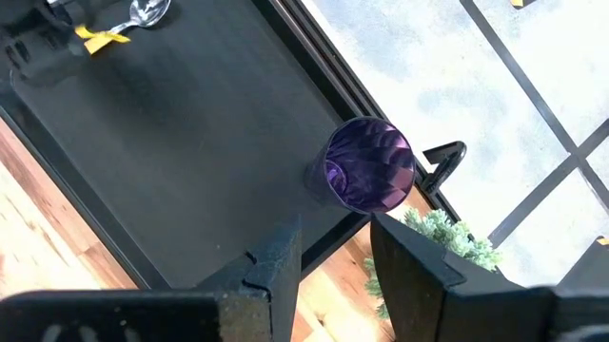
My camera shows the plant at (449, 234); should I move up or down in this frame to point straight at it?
down
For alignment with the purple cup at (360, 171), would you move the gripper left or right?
right
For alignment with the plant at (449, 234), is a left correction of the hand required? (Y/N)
N
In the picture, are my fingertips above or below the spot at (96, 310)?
above
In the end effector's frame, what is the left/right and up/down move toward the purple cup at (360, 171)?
right by 5.2 cm / down by 8.4 cm
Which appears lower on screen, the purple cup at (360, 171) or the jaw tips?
the jaw tips
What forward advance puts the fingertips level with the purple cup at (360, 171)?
27.6 cm
